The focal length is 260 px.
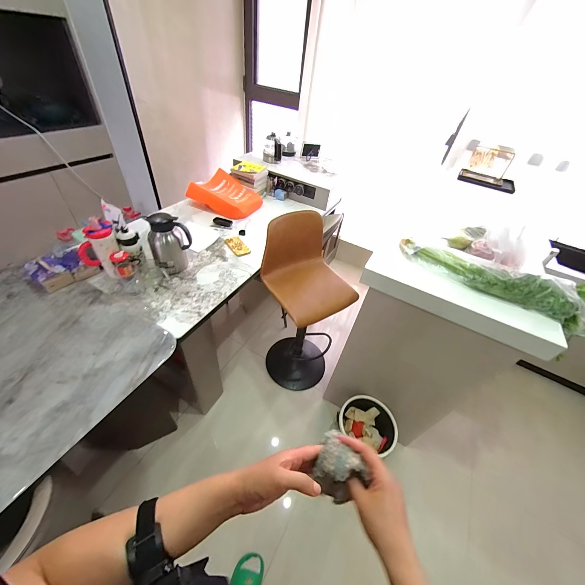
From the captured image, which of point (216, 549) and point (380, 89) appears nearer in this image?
point (216, 549)

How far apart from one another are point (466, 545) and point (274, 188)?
232.0 cm

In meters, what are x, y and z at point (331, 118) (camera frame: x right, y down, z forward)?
(0.316, -1.408, 2.096)

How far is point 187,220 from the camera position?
1.48 metres

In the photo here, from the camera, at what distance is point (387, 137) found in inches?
81.78

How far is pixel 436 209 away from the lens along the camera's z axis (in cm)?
213.3

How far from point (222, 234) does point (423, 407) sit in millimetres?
1447

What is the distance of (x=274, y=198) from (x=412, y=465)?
186.0 centimetres

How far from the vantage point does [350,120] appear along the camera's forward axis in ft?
6.87

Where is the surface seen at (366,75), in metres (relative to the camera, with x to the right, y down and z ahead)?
(0.557, -1.622, 1.935)

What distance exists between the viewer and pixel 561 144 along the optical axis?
1.63 m

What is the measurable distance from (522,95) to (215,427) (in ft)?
8.92

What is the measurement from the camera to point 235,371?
1695 millimetres

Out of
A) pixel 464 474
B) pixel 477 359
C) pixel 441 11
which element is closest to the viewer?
pixel 477 359

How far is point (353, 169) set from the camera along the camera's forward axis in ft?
7.31

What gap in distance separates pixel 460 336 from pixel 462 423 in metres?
0.64

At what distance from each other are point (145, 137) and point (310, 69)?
134.2cm

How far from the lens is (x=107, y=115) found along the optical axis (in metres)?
1.86

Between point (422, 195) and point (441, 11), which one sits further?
point (422, 195)

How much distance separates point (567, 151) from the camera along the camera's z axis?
63.87 inches

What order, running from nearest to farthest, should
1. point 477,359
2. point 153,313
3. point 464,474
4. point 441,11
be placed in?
point 153,313
point 477,359
point 464,474
point 441,11

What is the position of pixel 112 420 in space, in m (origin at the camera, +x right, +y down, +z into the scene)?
(-0.794, 0.565, 1.137)

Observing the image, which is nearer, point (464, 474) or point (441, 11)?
point (464, 474)
